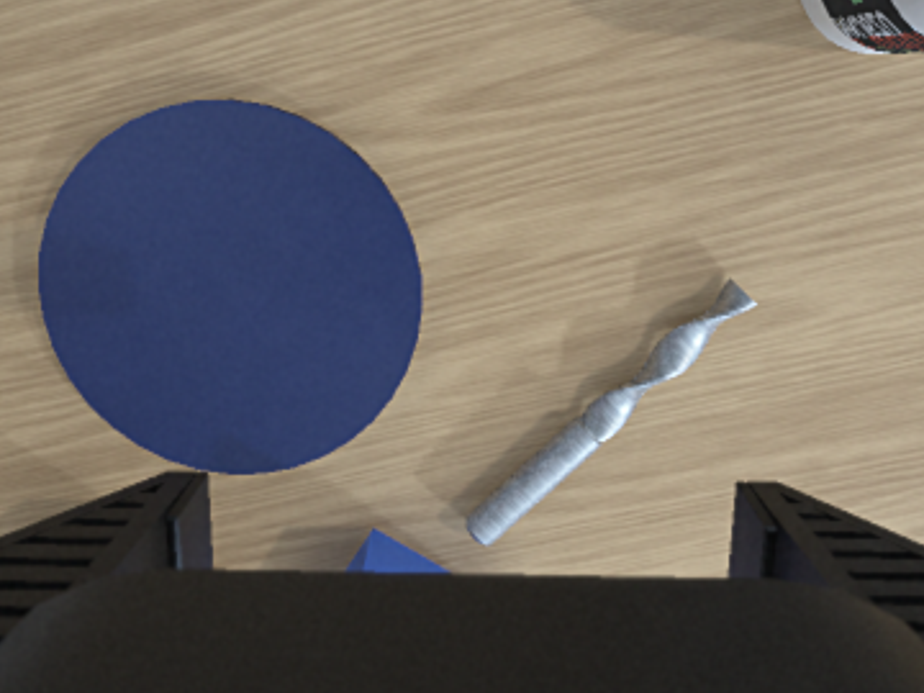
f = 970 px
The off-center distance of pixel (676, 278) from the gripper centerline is 2 inches right.
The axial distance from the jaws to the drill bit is 5 inches.
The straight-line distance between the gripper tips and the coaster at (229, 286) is 6 inches.
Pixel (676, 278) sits 10 inches from the camera.
